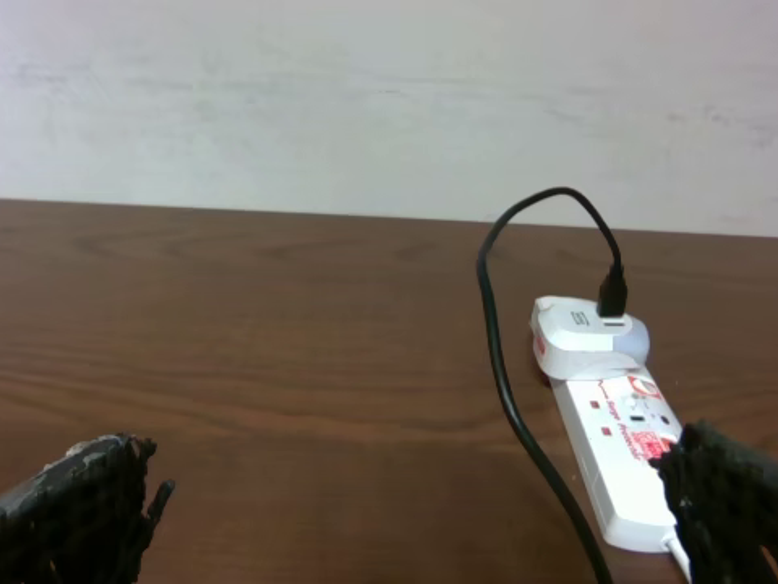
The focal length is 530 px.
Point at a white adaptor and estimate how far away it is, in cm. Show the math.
Location: (589, 347)
Endpoints: (574, 299), (668, 550)
Apparent span = √((668 − 574)² + (550 − 299)²) = 268 px
Physical span ≈ 15.5 cm
Distance = focal length × physical span / apparent span = 530 × 15.5 / 268 = 30.7 cm
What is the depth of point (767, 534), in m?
0.067
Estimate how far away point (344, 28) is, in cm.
52.5
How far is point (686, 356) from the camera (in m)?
0.412
